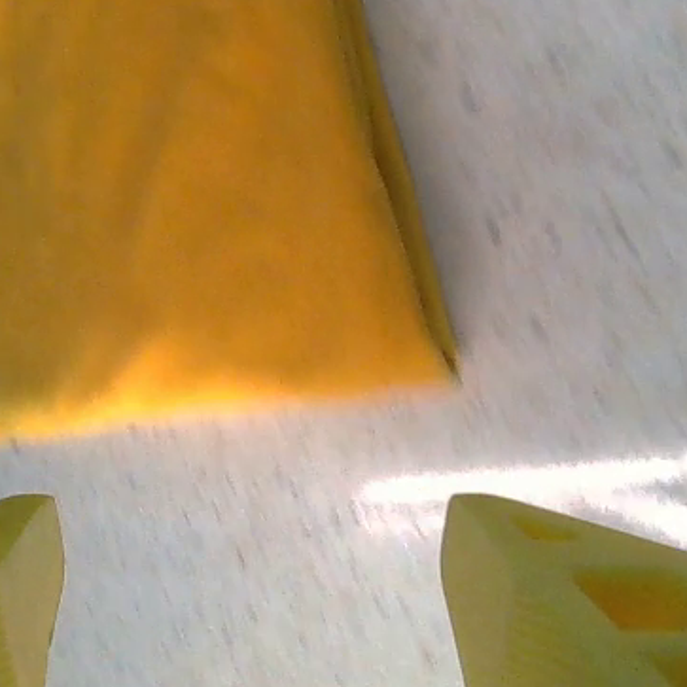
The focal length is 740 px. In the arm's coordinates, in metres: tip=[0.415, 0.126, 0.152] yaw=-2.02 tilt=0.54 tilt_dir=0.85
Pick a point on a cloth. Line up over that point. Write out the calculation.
Cloth: at (82, 16)
Going straight down, the gripper lands at: (496, 239)
Gap right in the image ≈ -0.124 m
Gap up in the image ≈ 0.061 m
Image right, in the arm's axes = (cos(yaw), sin(yaw)) = (cos(-2.02), sin(-2.02)) = (-0.434, -0.901)
Image up, in the arm's axes = (-sin(yaw), cos(yaw)) = (0.901, -0.434)
Move = gap right · image right + gap up · image up = -0.124 · (-0.434, -0.901) + 0.061 · (0.901, -0.434) = (0.109, 0.085) m
Target = tip + move = (0.415, 0.126) + (0.109, 0.085) = (0.524, 0.211) m
Distance to move = √(0.109² + 0.085²) = 0.138 m
Lined up already (within 0.02 m)? 0.138 ≥ 0.02, so no
